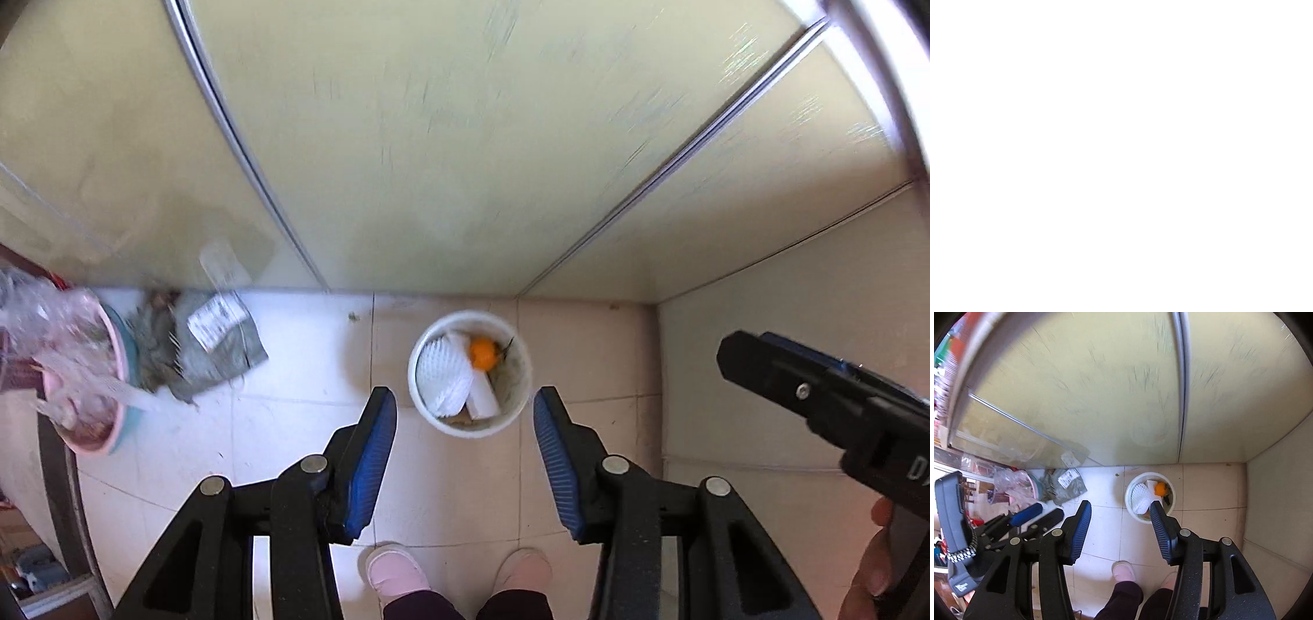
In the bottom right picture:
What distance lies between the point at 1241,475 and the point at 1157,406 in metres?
0.59

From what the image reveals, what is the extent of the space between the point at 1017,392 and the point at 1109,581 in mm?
818

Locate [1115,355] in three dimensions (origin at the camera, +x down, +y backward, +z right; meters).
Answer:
(-0.096, -0.097, -0.004)

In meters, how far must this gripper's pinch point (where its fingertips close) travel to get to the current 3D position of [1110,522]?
0.59

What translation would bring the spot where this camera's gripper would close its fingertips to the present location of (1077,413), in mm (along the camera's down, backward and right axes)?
(-116, -63, -61)

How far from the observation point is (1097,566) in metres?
0.62

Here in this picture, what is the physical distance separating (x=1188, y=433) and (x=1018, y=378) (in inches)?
10.54

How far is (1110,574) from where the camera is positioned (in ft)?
1.95

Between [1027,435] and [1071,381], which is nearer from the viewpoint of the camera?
[1071,381]

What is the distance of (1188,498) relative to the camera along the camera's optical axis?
0.56 metres

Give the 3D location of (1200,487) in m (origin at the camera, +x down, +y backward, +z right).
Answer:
(0.080, -0.545, 0.343)

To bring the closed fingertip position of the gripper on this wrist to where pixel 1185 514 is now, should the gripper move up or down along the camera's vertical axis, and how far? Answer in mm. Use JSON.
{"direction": "down", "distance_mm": 157}

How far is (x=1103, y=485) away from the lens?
28.41 inches

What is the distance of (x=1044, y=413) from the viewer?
0.19 m

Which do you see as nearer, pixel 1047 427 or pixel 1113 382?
pixel 1113 382

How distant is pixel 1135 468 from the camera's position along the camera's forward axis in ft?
2.22

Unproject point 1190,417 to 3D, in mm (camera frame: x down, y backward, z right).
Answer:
(-74, -182, 102)

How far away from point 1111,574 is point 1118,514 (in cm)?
32.7

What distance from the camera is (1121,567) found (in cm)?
55.5

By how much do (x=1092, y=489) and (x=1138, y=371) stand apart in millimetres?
675

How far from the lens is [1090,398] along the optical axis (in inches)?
6.28

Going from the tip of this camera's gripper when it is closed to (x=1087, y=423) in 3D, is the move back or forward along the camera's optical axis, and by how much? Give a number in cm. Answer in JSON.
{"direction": "forward", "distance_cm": 9.6}

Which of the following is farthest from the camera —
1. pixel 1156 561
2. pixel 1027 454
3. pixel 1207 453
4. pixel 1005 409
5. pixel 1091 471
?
pixel 1091 471

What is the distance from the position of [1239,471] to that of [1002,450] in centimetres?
92.5

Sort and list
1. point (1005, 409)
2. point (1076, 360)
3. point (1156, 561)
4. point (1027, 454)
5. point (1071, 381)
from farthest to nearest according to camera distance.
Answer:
point (1156, 561) → point (1027, 454) → point (1005, 409) → point (1071, 381) → point (1076, 360)

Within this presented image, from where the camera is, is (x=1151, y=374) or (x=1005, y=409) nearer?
(x=1151, y=374)

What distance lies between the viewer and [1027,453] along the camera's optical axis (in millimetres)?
397
